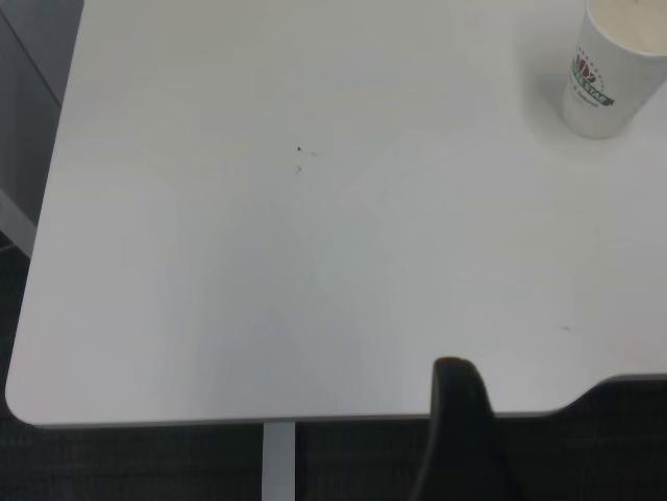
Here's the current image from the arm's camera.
The surface at <178, 214> from the cup @ <611, 73>, distance in cm? A rough figure will do. Digits only.
37

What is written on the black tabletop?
The tabletop is white, not black, and it has no writing on it, only a few small marks.

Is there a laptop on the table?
No, there is no laptop on the table.

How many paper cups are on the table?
There is one paper cup on the table.

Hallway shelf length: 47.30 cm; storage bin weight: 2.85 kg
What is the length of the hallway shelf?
The hallway shelf is 47.30 cm long.

